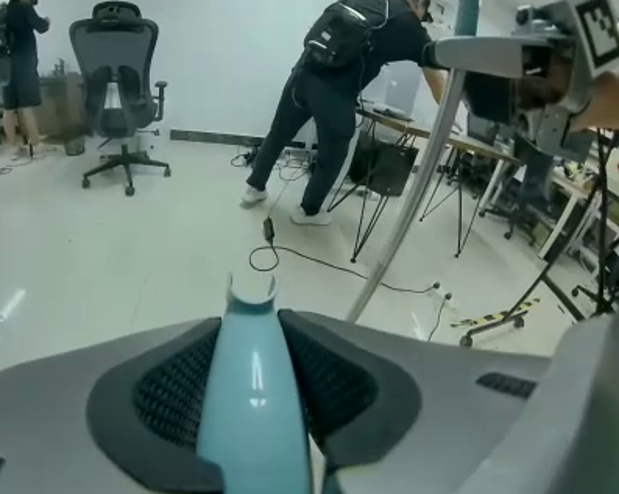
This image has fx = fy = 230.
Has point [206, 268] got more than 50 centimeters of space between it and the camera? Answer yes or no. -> Yes.
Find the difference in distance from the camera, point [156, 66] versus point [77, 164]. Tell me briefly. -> That's about 33.5 centimeters.
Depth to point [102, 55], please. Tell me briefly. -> The camera is 67.6 centimeters from point [102, 55].
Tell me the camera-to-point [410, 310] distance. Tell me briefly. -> I'd estimate 115.4 centimeters.
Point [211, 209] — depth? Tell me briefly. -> Approximately 133.7 centimeters.
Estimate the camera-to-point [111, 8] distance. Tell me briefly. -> It's roughly 52.8 centimeters from the lens.
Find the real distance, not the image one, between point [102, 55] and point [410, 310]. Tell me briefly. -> Around 211.6 centimeters.
